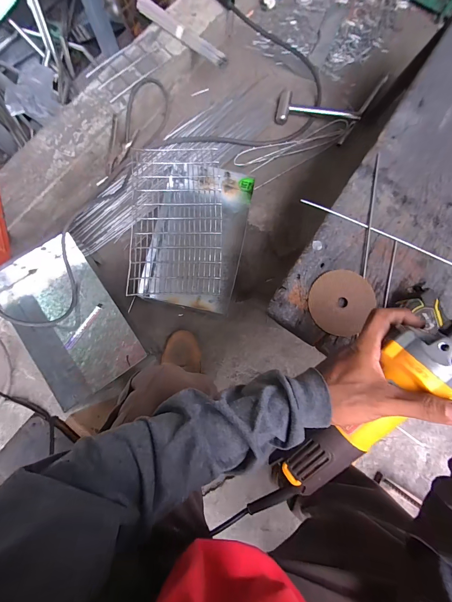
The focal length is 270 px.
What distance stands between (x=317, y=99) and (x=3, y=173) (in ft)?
3.20

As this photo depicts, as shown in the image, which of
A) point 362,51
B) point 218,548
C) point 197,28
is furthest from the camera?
point 362,51

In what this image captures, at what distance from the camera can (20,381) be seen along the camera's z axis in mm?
770

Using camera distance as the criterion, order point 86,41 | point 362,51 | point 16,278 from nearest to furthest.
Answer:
point 16,278 → point 362,51 → point 86,41

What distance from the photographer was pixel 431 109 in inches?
18.30

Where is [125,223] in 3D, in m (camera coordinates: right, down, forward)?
(-0.315, -0.243, 0.861)

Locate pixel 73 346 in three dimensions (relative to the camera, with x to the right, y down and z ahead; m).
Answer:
(-0.382, 0.115, 0.688)

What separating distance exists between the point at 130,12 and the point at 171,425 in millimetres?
1212

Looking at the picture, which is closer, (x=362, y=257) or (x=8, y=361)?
(x=362, y=257)

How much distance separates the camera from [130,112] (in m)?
0.81

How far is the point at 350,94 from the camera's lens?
0.92 metres

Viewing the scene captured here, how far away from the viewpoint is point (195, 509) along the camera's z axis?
12.88 inches

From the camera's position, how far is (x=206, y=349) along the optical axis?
2.615 feet

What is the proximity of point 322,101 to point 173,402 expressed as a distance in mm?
1051

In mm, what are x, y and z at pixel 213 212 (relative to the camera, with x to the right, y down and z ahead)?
(-30, -217, 677)

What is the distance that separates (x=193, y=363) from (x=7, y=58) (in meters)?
1.42

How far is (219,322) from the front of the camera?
80.9cm

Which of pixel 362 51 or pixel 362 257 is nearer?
pixel 362 257

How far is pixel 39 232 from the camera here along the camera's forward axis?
31.91 inches

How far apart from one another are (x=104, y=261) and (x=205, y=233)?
0.35 m

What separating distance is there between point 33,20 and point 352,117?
1225mm

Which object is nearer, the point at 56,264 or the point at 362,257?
the point at 362,257

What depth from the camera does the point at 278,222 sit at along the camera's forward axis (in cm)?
86.8
